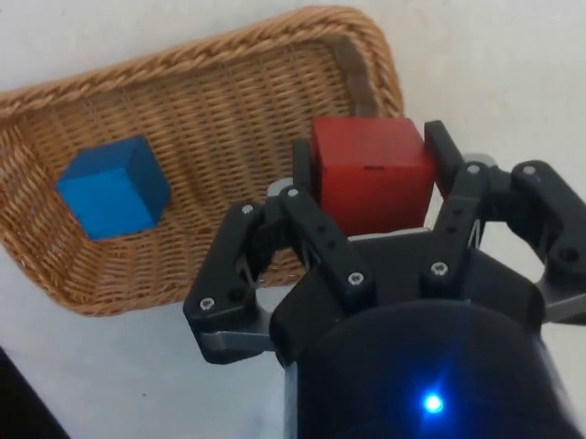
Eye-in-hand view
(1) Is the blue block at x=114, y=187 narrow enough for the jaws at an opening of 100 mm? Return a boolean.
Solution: True
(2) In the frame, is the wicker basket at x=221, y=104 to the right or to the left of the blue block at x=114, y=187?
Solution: Right.
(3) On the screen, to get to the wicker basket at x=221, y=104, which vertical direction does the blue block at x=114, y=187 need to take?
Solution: Up.
